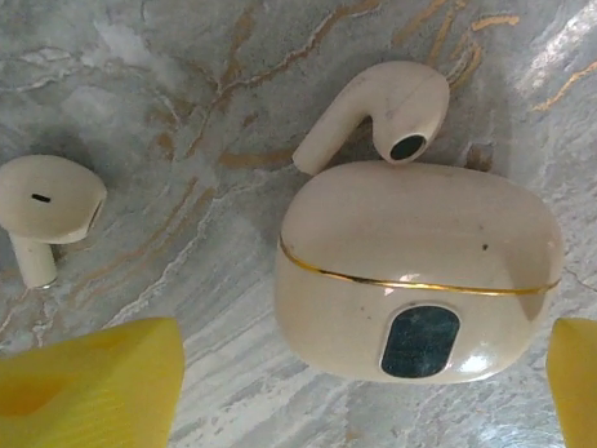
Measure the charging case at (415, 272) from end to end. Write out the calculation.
Actual size ≈ 5.1 cm
Edges: (276, 267), (558, 278)
Apparent size = sqrt((558 - 276)^2 + (278 - 267)^2) = 282 px
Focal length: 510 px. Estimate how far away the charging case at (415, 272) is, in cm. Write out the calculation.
Distance from the camera = focal length * actual size / apparent size = 510 * 5.1 / 282 = 9.2 cm
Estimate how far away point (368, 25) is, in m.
0.09
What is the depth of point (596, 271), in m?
0.12
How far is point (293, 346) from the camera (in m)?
0.10
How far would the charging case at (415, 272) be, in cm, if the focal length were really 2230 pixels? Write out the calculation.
Distance from the camera = focal length * actual size / apparent size = 2230 * 5.1 / 282 = 40.3 cm
